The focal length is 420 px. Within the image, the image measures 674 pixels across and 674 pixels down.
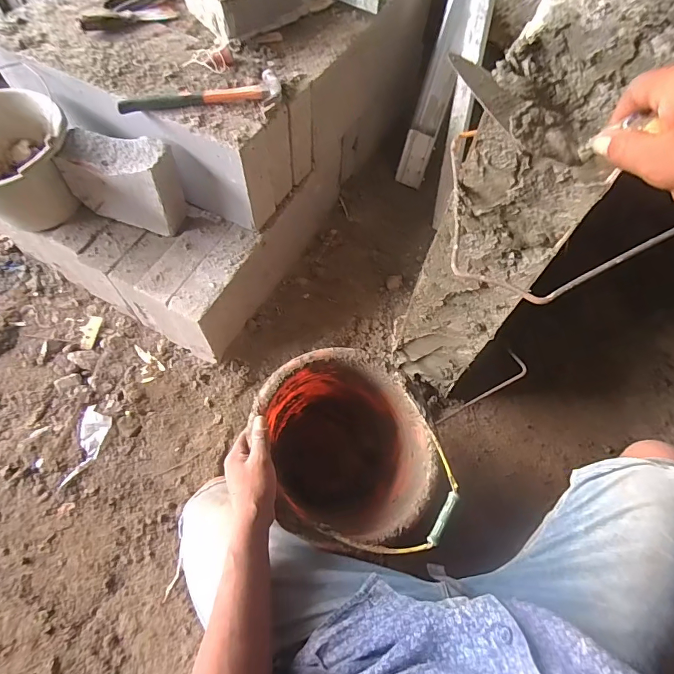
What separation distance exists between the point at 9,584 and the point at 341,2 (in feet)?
4.138

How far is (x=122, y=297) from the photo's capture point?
85.7cm

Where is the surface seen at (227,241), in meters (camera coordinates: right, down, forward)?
(-0.218, -0.191, 0.826)

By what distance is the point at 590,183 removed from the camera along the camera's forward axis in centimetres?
40.2

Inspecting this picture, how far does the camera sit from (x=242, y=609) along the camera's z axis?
1.387 ft

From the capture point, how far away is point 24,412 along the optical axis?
839 millimetres

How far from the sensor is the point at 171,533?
2.404 ft

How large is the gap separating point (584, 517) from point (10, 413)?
3.364 feet

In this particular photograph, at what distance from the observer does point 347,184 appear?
1173 millimetres

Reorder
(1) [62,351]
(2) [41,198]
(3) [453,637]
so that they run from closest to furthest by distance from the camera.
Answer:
(3) [453,637] < (2) [41,198] < (1) [62,351]

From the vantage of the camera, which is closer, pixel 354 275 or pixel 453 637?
pixel 453 637

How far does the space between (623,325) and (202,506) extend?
1.041 metres

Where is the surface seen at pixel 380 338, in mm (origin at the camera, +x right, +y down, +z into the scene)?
(98, 3, 926)

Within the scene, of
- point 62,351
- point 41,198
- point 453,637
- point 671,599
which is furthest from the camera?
point 62,351

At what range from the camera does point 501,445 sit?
0.861 metres

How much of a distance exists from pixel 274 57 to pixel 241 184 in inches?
10.78

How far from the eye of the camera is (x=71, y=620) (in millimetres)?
675

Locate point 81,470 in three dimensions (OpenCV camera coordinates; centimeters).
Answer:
(-48.1, 25.2, 78.2)

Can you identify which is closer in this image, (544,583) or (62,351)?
(544,583)

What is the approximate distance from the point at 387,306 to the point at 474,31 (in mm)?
576

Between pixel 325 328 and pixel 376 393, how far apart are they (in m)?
0.287

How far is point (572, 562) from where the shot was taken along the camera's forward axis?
0.502 meters

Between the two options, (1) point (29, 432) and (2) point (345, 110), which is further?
(2) point (345, 110)
